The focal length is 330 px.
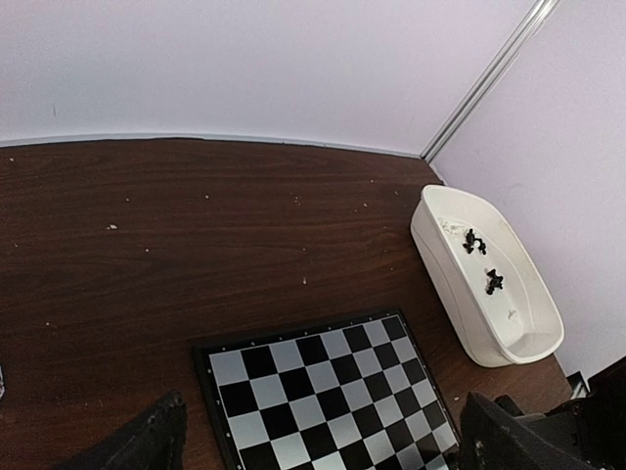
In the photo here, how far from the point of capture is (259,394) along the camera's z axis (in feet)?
0.956

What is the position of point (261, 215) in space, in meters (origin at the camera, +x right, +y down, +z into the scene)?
(-0.085, -0.040, 0.459)

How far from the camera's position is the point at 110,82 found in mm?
376

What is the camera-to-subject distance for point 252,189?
1.592ft

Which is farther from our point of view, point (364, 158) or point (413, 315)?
point (364, 158)

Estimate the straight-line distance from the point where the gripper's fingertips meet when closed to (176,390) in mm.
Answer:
242

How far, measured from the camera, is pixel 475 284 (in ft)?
1.929

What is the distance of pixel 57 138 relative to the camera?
37.2cm

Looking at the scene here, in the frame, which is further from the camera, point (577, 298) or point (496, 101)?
point (496, 101)

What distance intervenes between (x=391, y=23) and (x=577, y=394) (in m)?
0.868

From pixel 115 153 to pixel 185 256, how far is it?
0.210 m

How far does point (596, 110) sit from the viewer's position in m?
0.504

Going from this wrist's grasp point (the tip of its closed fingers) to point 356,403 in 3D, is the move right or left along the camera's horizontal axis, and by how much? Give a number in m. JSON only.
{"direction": "right", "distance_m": 0.037}

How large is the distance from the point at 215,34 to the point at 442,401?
59.9 cm

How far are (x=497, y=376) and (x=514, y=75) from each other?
69.3cm

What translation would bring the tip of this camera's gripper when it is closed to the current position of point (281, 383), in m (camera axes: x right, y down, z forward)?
(-0.042, 0.086, 0.215)

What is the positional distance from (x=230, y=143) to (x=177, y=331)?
343mm

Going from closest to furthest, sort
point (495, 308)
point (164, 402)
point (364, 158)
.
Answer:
point (164, 402)
point (495, 308)
point (364, 158)

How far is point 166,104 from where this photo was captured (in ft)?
1.495

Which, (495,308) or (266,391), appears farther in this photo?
(495,308)

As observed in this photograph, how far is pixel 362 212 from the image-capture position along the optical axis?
1.861 ft

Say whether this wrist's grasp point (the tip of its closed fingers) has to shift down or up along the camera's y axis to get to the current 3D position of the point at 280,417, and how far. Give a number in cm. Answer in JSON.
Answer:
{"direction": "down", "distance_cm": 11.3}

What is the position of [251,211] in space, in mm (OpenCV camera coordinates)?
(-99, -46, 456)

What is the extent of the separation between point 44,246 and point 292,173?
1.306 ft

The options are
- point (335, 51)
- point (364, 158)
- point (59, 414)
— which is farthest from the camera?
point (364, 158)

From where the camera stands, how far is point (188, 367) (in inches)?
11.45

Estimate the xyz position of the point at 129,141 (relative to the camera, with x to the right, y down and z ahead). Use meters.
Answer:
(-0.297, -0.159, 0.434)
